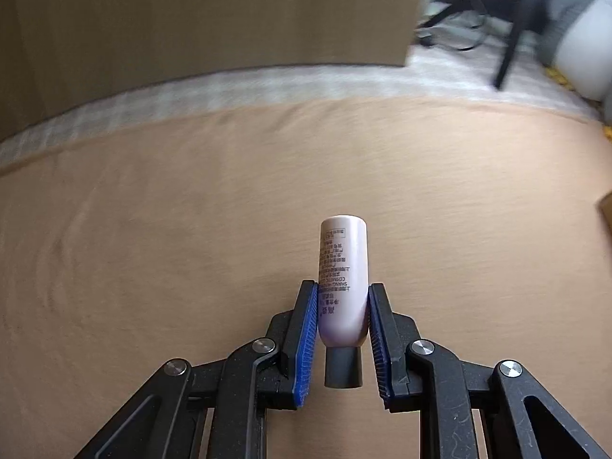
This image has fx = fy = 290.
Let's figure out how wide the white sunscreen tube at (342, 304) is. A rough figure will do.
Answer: 2 cm
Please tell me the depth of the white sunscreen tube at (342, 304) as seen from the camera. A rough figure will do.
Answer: 10 cm
